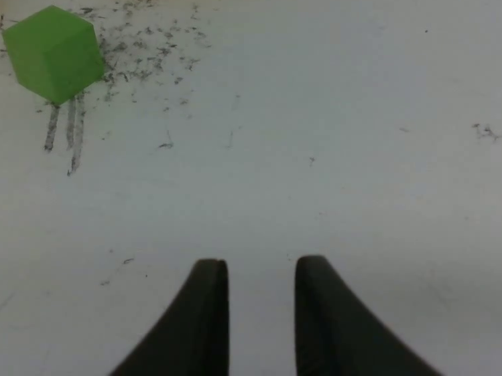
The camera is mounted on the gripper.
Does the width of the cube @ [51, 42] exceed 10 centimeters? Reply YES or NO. NO
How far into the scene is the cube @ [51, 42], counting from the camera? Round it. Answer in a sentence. It's 31 centimeters away.
